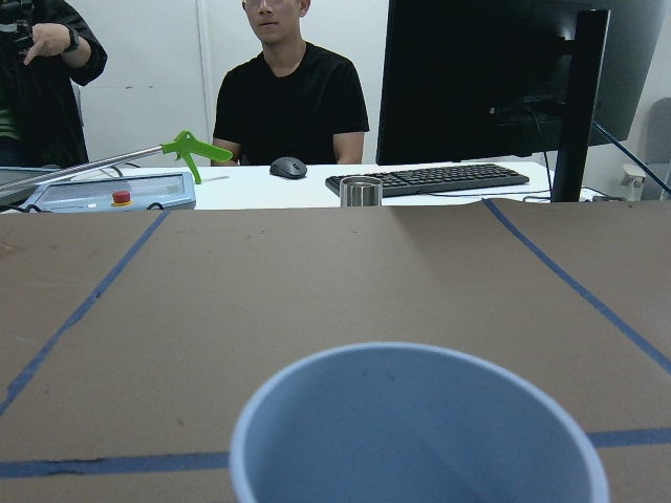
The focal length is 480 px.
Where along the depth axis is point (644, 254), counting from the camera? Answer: 47.3 centimeters
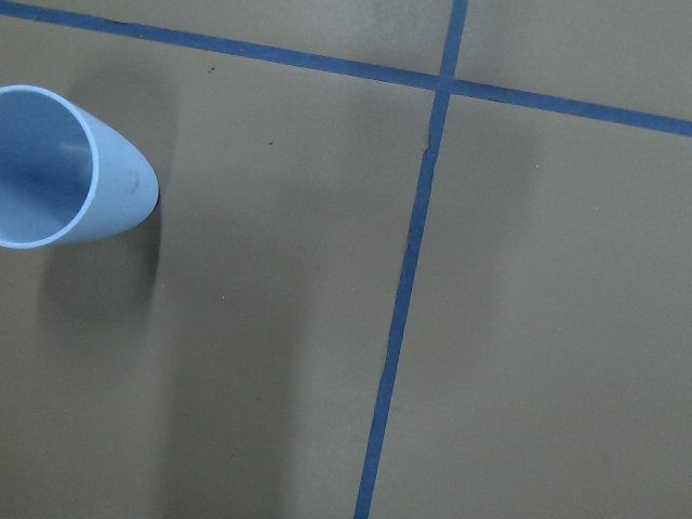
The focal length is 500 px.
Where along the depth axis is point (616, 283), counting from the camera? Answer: 34.0 centimeters
